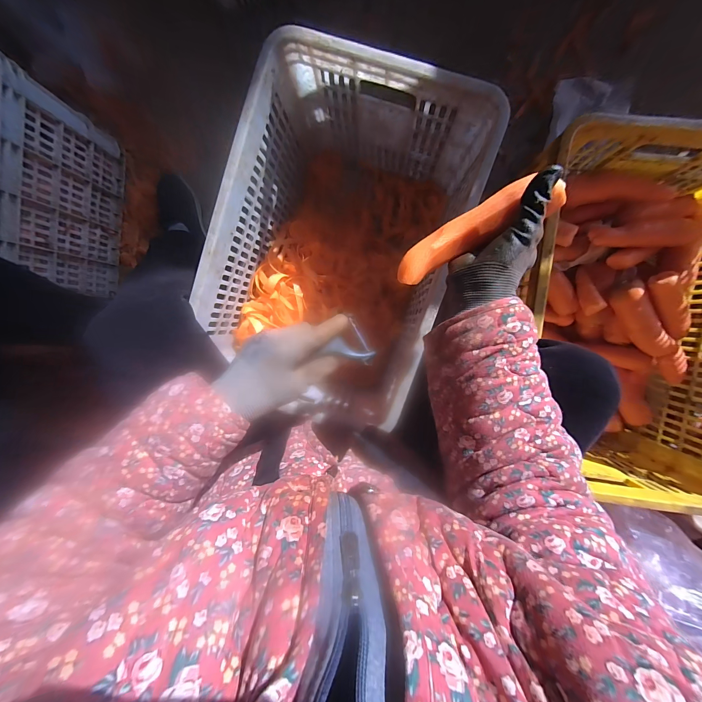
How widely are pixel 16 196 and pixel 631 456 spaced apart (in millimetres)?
1214

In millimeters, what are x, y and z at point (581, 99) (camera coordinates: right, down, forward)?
(475, -520, 632)

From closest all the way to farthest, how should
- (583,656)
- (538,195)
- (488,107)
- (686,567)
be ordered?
(583,656) < (538,195) < (488,107) < (686,567)

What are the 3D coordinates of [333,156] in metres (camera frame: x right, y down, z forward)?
(-0.039, -0.424, 0.668)

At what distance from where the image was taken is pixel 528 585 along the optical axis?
0.529 ft

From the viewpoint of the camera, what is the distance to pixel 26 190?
528 millimetres

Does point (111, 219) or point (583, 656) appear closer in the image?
point (583, 656)

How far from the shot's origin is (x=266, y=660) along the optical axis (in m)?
0.134

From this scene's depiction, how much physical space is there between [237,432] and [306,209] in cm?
55.5

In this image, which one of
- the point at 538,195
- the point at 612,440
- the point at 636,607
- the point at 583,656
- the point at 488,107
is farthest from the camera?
the point at 612,440

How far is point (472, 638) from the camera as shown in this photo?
0.153 m

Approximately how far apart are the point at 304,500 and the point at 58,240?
2.436ft

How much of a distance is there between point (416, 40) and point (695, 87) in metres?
0.608

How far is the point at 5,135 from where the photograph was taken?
0.480 meters

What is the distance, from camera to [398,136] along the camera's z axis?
552mm

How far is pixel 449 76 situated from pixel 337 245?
13.47 inches

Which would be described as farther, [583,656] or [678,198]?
[678,198]

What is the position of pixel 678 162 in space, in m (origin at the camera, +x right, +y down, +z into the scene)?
(0.509, -0.292, 0.475)

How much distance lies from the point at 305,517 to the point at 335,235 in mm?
613

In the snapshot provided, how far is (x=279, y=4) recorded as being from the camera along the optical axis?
2.153 feet

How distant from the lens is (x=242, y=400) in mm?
274

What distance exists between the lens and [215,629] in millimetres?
147
